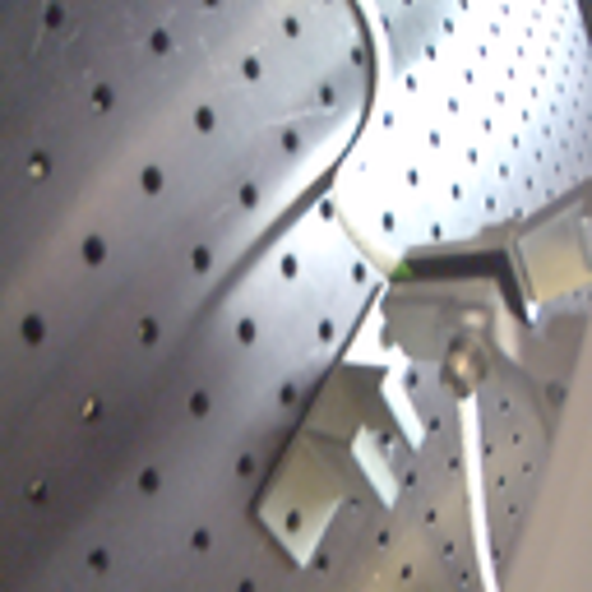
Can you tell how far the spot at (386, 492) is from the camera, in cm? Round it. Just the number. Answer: 17
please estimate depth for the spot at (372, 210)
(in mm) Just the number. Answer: 201
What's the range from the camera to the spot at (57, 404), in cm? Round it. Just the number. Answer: 13
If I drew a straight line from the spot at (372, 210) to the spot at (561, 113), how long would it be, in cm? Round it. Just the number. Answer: 23
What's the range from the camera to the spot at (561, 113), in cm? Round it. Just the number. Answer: 33
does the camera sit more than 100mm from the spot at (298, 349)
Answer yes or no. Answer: yes
